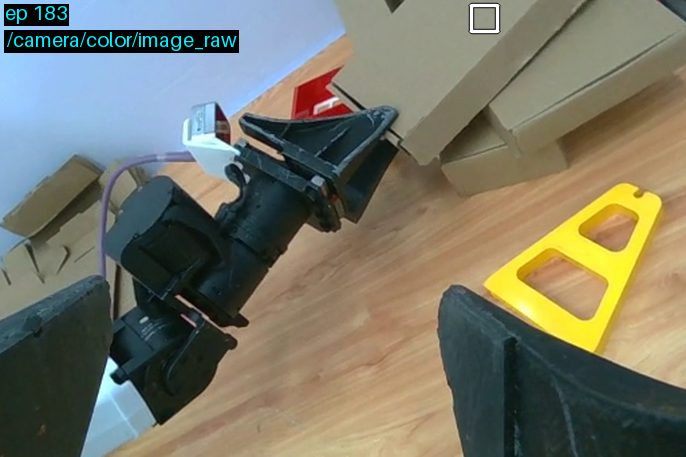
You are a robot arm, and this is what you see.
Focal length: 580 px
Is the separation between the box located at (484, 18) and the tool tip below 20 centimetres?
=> no
